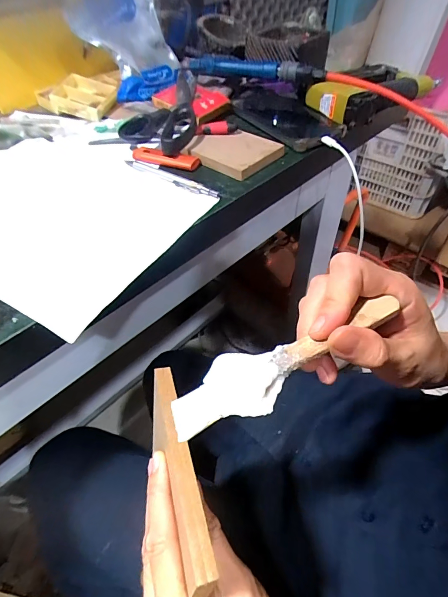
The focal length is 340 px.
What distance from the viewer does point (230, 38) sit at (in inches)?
25.40

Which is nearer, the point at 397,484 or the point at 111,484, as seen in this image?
the point at 397,484

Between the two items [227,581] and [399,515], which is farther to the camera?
[399,515]

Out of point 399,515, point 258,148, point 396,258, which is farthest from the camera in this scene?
point 396,258

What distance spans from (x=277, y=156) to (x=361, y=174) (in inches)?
43.32

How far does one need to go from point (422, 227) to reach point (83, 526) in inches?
55.40

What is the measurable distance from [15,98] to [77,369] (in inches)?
18.90

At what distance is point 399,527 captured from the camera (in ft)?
0.934

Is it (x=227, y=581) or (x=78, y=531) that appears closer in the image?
(x=227, y=581)

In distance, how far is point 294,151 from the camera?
0.413m

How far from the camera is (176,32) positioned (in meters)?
0.562

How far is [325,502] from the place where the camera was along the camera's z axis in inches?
12.99

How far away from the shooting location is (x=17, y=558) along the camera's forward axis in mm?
701

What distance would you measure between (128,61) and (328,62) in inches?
41.27

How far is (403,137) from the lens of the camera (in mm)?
1165

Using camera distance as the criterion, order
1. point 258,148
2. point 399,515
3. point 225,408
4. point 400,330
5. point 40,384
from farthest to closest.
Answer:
point 258,148
point 40,384
point 399,515
point 400,330
point 225,408

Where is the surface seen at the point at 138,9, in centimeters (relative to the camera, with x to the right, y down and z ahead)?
(-11.7, -39.4, 45.8)

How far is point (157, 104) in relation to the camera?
486mm

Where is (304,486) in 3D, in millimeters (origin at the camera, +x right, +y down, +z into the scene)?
(83, 193, 346)

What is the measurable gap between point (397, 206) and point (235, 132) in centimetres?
110.3

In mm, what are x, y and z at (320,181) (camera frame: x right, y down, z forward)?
(146, -178, 510)

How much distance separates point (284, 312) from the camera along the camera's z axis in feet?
3.247

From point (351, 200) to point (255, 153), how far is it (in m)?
0.443
